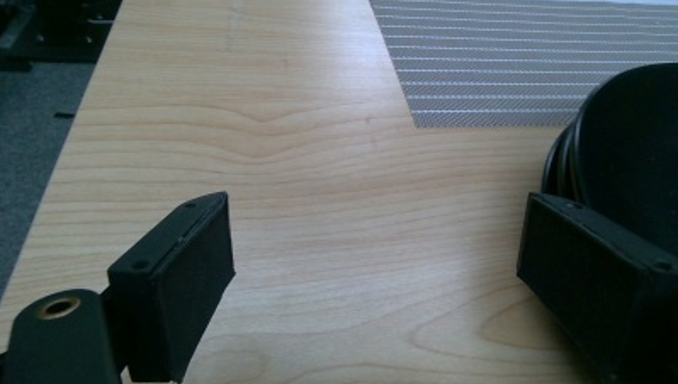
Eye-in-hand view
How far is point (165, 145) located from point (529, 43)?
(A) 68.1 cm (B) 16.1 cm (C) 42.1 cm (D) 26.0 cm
D

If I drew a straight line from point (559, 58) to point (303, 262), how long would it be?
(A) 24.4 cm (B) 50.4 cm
A

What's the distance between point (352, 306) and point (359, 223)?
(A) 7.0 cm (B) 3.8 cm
B

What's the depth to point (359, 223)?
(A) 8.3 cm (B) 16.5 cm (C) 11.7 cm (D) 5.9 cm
B

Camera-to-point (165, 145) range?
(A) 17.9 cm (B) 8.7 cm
A

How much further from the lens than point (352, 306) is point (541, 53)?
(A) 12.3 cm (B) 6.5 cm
A

